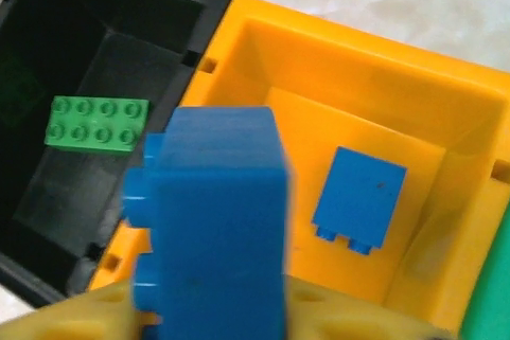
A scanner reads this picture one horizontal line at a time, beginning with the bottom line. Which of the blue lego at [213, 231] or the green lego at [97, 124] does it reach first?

the blue lego

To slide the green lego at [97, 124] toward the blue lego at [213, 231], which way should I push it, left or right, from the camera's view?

right

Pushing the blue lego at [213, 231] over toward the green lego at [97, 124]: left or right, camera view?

left

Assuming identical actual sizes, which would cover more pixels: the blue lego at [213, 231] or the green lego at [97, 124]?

the blue lego

